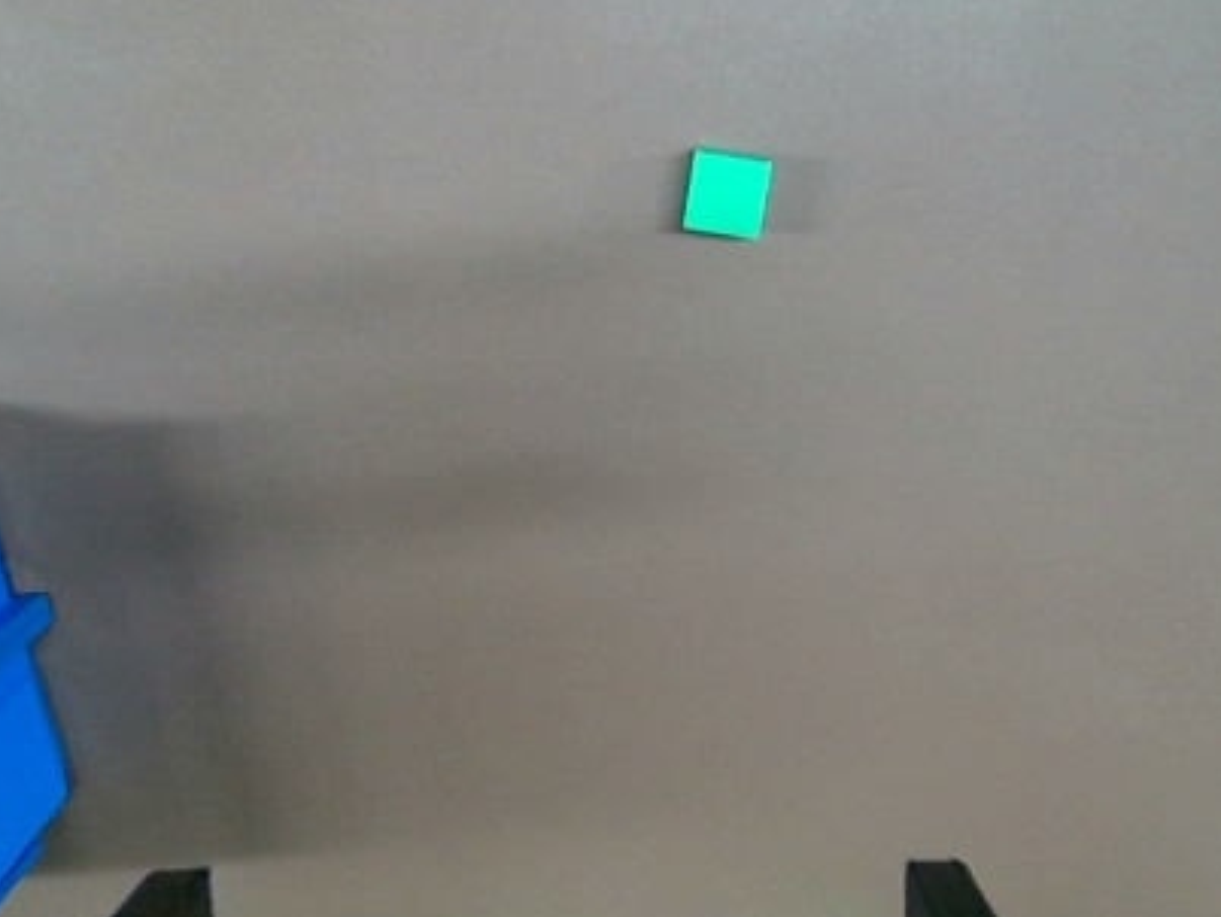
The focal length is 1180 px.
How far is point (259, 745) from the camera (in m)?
0.666
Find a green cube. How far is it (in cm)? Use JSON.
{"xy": [730, 180], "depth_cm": 52.8}
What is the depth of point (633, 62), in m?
0.540
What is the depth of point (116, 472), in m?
0.616
